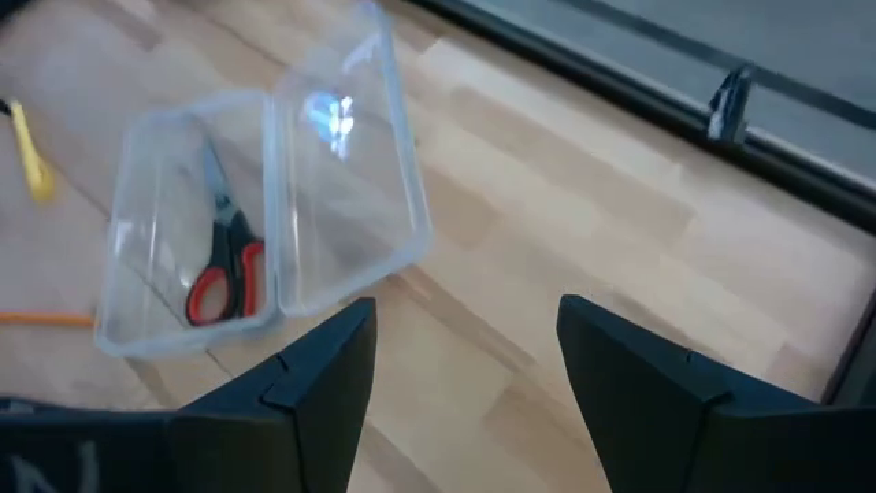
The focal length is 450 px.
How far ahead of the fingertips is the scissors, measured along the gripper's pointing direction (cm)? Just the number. 22.8
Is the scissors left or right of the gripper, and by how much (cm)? left: 16.4
